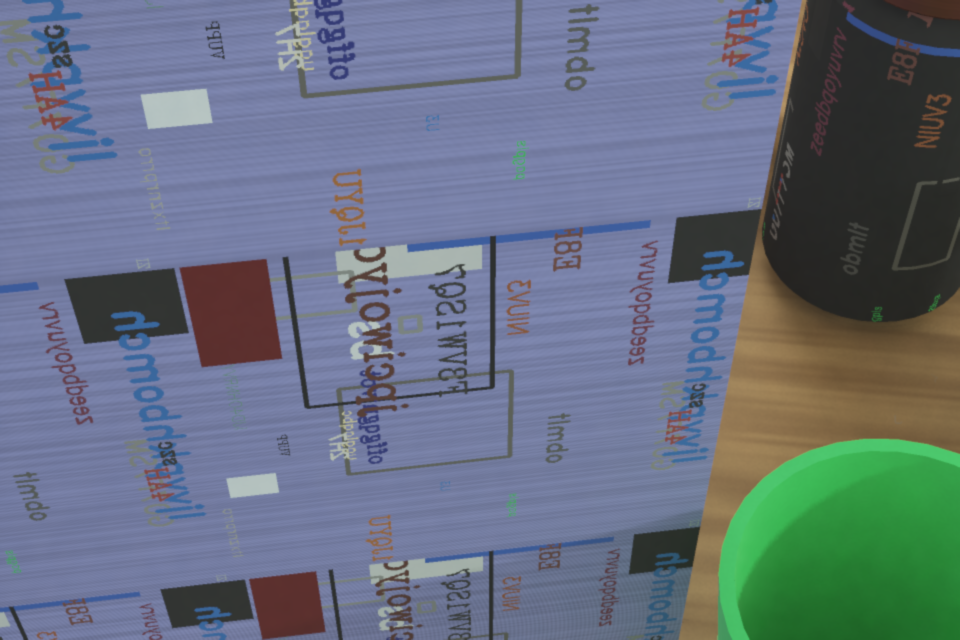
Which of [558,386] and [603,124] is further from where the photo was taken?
[558,386]

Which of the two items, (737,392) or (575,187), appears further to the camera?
(737,392)

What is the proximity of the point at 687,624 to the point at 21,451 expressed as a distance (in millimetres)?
200

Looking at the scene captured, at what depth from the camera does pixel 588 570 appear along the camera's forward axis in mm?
340

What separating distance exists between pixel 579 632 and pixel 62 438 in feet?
0.432

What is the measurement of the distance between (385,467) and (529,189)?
7.5cm

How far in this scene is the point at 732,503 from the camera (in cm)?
44.6

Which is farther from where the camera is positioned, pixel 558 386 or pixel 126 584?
pixel 126 584

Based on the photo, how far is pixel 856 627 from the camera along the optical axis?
14.81 inches

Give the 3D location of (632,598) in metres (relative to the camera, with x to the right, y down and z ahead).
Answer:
(0.033, 0.059, 0.352)

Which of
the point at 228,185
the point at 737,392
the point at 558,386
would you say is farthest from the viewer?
the point at 737,392

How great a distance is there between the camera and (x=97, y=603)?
0.325 m

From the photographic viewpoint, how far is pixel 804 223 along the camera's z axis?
46.2 cm

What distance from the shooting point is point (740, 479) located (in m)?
0.450

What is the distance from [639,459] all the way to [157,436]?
0.090 m

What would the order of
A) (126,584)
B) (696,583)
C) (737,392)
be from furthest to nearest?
(737,392) → (696,583) → (126,584)

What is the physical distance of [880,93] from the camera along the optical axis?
16.22 inches

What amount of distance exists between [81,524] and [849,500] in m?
0.156

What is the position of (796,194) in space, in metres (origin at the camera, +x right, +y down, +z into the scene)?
(0.088, -0.035, 0.460)

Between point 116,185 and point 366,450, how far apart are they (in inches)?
3.15

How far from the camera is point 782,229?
47.5 centimetres

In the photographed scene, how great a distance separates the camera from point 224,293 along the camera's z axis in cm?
25.7

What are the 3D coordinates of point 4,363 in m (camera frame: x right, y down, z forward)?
(-0.076, 0.007, 0.264)
